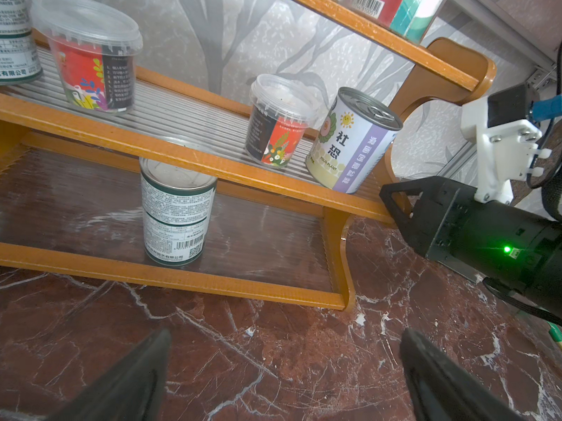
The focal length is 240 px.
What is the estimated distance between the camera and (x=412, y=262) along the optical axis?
1.606ft

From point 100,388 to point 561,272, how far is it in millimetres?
244

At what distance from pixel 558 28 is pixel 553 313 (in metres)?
0.782

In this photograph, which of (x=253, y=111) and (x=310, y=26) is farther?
(x=310, y=26)

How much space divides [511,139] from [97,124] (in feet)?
1.102

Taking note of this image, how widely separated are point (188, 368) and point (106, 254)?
0.160 meters

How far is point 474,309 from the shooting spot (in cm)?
46.6

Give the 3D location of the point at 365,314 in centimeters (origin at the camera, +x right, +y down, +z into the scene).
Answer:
(13.1, 15.0, 36.3)

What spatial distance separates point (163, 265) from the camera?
291 mm

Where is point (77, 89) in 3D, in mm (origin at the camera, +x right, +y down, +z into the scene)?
(-172, -95, 200)

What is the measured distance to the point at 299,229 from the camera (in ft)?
1.412

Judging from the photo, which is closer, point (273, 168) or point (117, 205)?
point (273, 168)

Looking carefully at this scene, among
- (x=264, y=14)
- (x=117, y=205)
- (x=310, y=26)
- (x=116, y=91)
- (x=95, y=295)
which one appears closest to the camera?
(x=116, y=91)

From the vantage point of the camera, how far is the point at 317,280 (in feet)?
1.225

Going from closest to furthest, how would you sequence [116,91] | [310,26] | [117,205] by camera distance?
1. [116,91]
2. [117,205]
3. [310,26]

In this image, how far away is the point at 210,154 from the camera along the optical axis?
0.706 ft

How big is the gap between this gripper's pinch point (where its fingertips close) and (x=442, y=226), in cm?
17.3

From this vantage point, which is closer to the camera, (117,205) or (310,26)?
(117,205)

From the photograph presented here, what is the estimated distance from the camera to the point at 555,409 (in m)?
0.380

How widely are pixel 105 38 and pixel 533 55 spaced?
2.821 feet

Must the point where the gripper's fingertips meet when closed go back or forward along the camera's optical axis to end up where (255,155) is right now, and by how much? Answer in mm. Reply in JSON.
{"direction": "forward", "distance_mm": 149}

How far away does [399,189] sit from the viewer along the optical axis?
261 millimetres

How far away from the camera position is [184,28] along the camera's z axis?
0.390m

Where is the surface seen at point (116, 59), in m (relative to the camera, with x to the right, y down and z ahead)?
(-0.136, -0.117, 0.196)

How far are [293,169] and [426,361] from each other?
0.206m

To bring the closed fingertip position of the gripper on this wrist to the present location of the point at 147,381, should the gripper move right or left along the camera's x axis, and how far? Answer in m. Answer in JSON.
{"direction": "left", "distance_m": 0.048}

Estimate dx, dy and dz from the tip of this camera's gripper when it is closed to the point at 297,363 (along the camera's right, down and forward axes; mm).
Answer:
(19, 122, 189)
